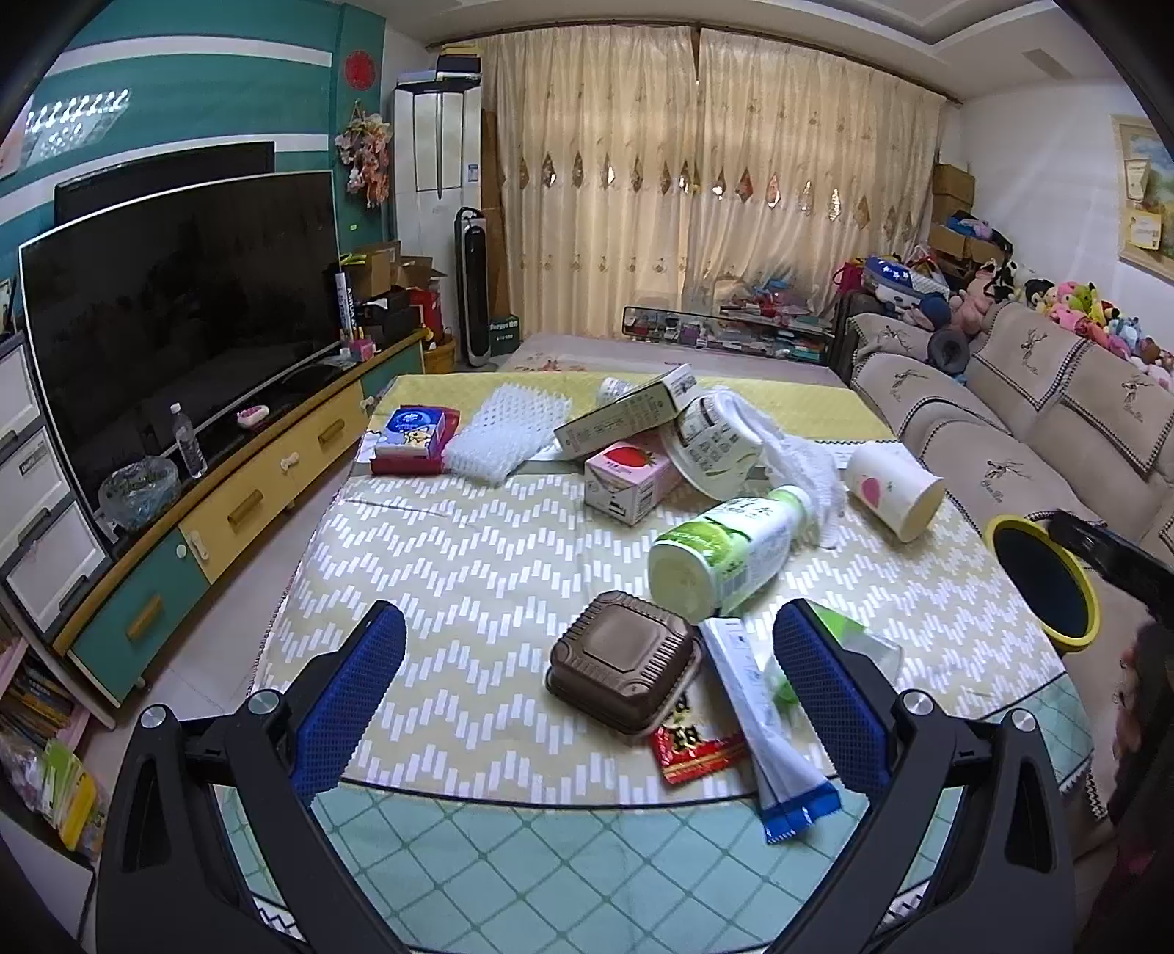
Q: Can you see a long box?
A: yep
Q: To pick up the pink strawberry carton, how wide is it across in m? If it isn't there, say 'None'.
A: Roughly 0.065 meters.
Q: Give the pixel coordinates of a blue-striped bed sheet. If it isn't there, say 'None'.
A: None
Q: Find a paper cup and give the pixel. If it isn't there, say 'None'.
A: column 891, row 487
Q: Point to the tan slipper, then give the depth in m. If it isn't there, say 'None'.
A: None
Q: Where in the image can you see the green-labelled bottle? If it isn't there, say 'None'.
A: column 723, row 553
